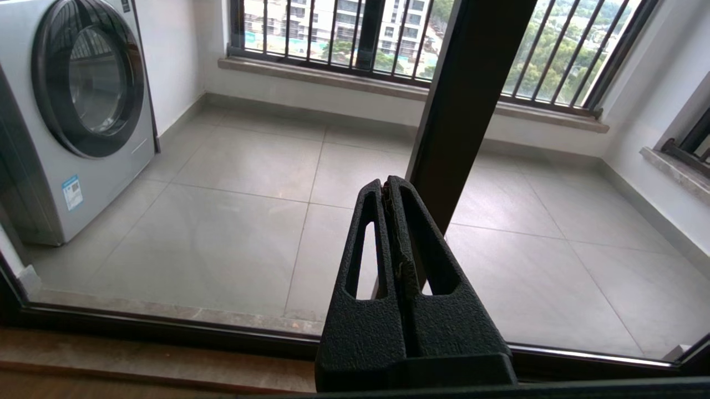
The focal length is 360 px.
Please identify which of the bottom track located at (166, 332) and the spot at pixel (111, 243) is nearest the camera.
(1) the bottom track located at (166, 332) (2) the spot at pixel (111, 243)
(1) the bottom track located at (166, 332)
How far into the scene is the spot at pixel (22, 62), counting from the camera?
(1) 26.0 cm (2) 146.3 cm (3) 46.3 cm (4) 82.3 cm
(4) 82.3 cm
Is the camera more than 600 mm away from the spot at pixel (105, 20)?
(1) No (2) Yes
(2) Yes
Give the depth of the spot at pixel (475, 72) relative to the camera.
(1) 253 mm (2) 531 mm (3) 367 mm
(2) 531 mm
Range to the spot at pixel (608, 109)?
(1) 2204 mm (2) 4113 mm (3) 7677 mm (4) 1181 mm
(1) 2204 mm
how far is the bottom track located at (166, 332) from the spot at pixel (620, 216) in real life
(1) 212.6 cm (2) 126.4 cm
(1) 212.6 cm
